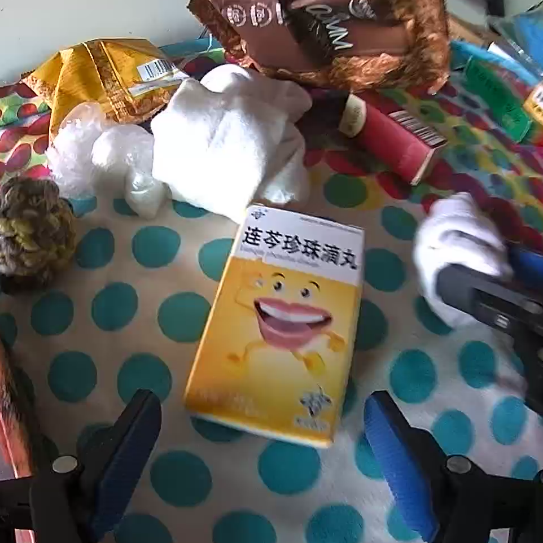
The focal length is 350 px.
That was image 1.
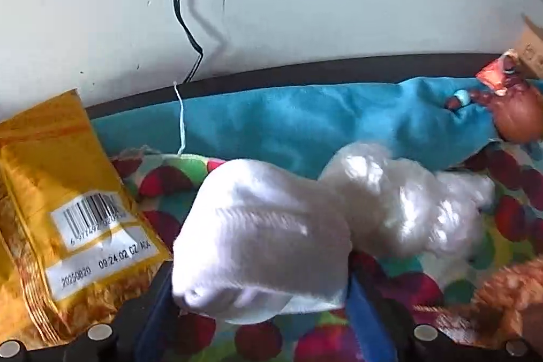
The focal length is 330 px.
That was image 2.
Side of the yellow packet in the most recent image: left.
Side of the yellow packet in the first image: left.
